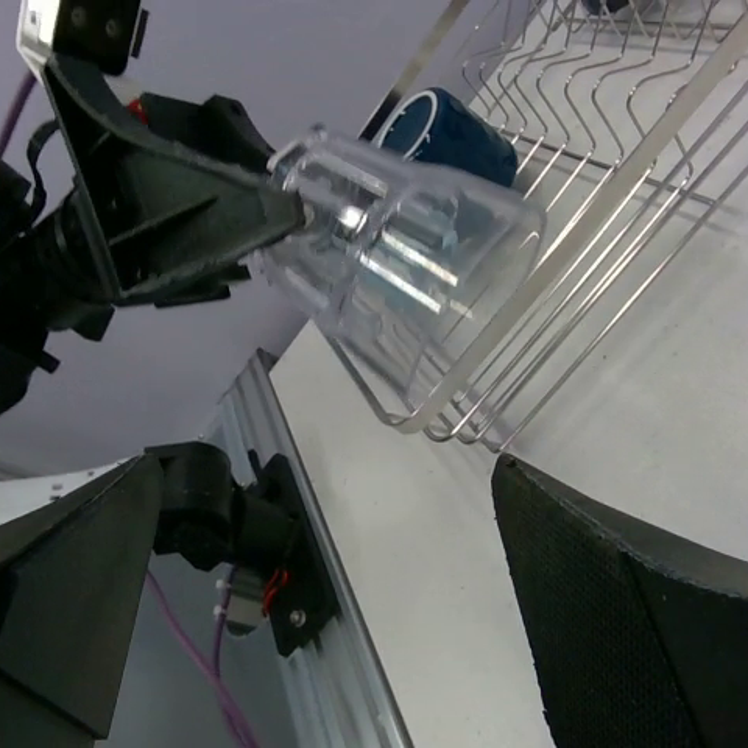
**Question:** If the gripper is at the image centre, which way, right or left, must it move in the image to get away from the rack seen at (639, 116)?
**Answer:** left

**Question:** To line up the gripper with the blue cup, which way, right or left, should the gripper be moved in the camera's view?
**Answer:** right

